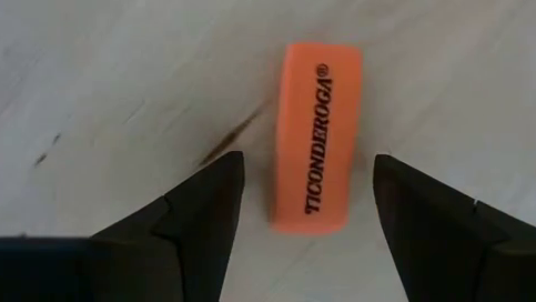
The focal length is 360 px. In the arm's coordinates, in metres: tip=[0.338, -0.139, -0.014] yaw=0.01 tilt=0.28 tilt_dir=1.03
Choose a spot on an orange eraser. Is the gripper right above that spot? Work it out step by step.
Orange eraser: pixel (320, 91)
Spot straight below the gripper: (306, 168)
Gap right in the picture ≈ 0.000 m
Gap up in the picture ≈ 0.025 m
Picture right, in the arm's axes = (cos(yaw), sin(yaw)) = (cos(0.01), sin(0.01)) = (1.000, 0.010)
Picture up, in the arm's axes = (-sin(yaw), cos(yaw)) = (-0.010, 1.000)
Move = gap right × picture right + gap up × picture up = 0.000 × (1.000, 0.010) + 0.025 × (-0.010, 1.000) = (0.000, 0.025) m
Target = tip + move = (0.338, -0.139) + (0.000, 0.025) = (0.338, -0.114) m
Distance to move = √(0.000² + 0.025²) = 0.025 m
Lined up (within 0.02 m)? 0.025 ≥ 0.02, so no
